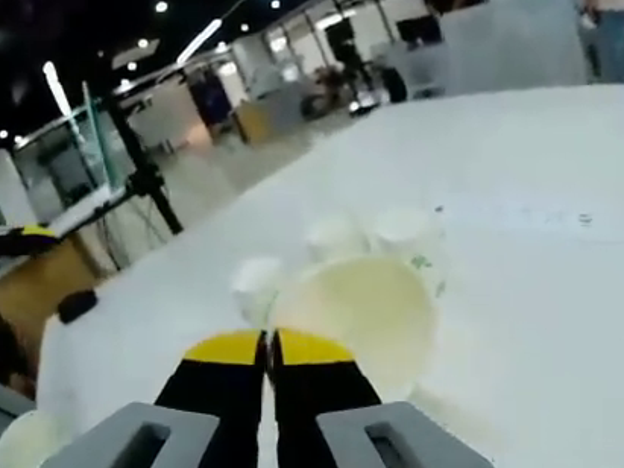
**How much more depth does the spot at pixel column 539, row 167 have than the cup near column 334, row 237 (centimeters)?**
9 centimetres

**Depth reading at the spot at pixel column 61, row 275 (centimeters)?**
147 centimetres

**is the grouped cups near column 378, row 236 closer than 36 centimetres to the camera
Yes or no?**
yes

